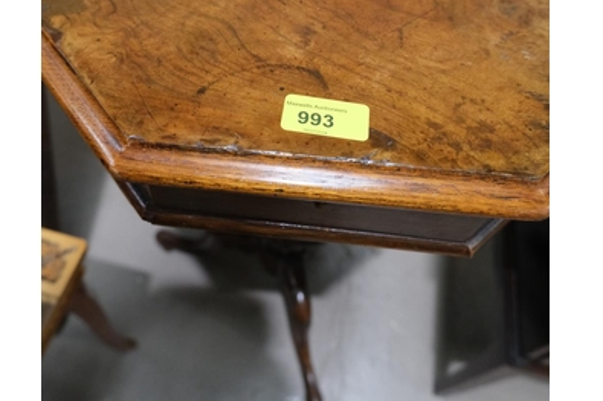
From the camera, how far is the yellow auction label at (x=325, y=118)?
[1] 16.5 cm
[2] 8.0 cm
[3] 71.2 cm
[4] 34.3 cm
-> 4
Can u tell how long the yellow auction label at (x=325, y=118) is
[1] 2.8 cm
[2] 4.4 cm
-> 2
